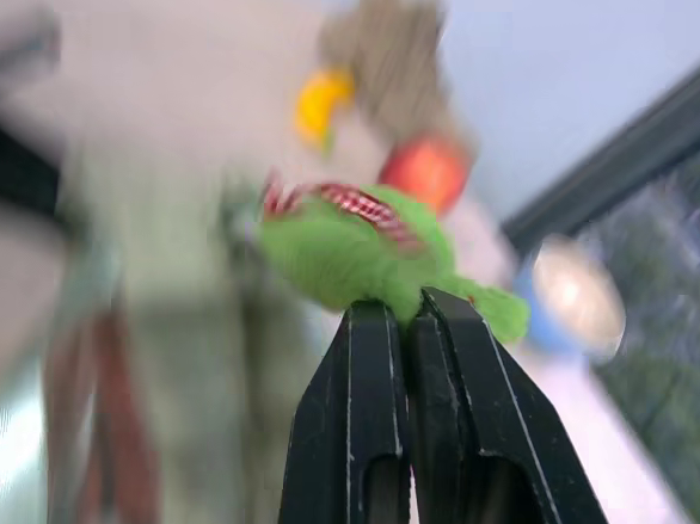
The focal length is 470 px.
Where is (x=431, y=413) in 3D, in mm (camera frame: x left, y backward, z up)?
(-11, -64, -21)

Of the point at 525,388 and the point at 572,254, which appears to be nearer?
the point at 525,388

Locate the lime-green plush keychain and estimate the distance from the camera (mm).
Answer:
(360, 253), 97 mm

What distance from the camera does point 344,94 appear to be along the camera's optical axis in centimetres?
52.2

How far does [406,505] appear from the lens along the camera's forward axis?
62mm

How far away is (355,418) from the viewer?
62mm

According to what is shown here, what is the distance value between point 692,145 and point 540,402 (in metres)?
0.69

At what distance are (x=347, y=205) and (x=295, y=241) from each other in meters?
0.02

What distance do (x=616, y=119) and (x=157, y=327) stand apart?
25.55 inches

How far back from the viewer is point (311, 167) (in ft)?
1.51

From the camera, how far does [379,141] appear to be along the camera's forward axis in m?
0.55

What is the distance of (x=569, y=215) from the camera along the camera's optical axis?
673mm

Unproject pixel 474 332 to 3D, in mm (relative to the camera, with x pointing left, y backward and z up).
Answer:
(-20, -74, -11)

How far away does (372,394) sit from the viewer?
65 millimetres

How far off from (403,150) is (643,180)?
0.38 m

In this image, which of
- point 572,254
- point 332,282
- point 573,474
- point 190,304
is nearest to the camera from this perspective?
point 573,474

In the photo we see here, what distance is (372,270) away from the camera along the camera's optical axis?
0.09 m
